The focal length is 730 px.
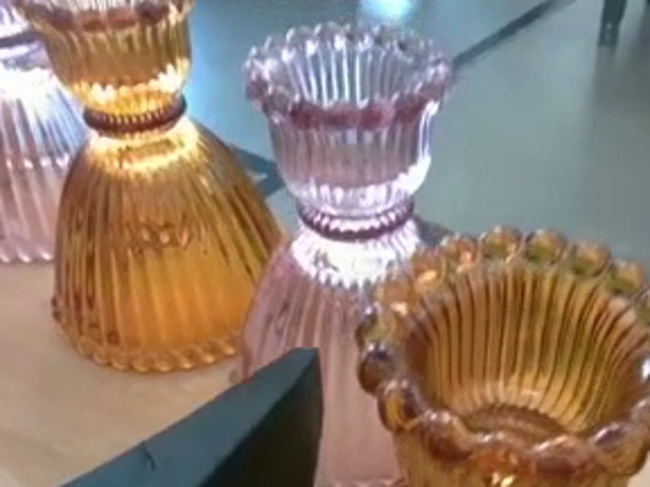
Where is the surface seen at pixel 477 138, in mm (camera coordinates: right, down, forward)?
(468, -321, 2205)

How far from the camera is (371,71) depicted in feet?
0.466

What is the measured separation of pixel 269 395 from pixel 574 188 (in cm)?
201.0

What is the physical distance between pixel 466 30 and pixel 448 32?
77 mm

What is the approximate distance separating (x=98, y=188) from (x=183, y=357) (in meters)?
0.049

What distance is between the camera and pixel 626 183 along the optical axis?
6.452ft

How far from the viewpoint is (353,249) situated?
0.155 metres

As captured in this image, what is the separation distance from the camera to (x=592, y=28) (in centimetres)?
280.5

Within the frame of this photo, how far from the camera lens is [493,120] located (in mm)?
2288

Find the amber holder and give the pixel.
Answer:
[522,422]

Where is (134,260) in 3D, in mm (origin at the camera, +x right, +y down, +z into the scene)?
(-48, 5, 201)

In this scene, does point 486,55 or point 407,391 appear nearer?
point 407,391

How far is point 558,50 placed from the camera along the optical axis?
267.1 cm

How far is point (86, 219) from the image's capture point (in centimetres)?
20.2

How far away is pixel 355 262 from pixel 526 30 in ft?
9.580

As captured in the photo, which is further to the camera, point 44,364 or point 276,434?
point 44,364

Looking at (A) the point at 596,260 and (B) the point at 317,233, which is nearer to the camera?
(A) the point at 596,260

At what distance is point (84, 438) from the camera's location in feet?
0.622
